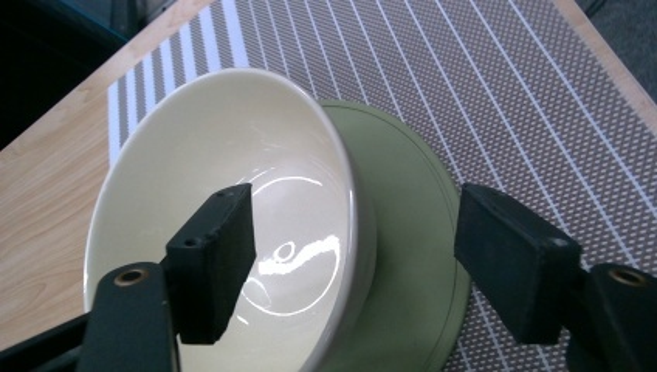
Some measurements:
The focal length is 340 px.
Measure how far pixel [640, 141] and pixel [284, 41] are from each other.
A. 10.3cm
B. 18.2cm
B.
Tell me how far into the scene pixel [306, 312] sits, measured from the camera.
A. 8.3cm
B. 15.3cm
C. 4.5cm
B.
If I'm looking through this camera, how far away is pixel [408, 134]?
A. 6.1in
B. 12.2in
A.
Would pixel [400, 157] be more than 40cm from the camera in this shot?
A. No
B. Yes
A.
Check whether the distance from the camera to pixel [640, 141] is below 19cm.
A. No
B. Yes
B.
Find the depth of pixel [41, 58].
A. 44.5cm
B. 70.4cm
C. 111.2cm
C.
